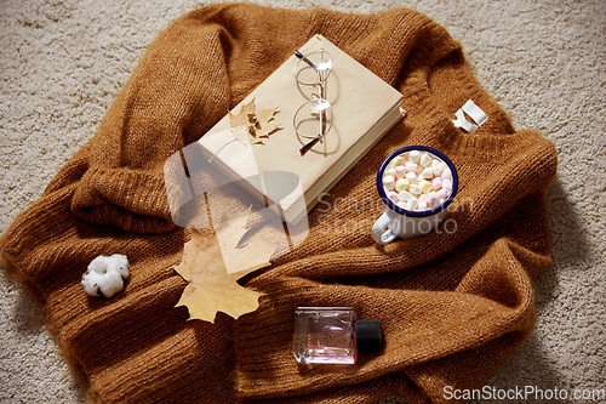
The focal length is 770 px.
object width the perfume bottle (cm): 6.3
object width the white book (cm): 14.9
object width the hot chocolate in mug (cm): 8.6
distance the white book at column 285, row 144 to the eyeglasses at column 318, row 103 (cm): 6.4
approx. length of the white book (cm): 21.7
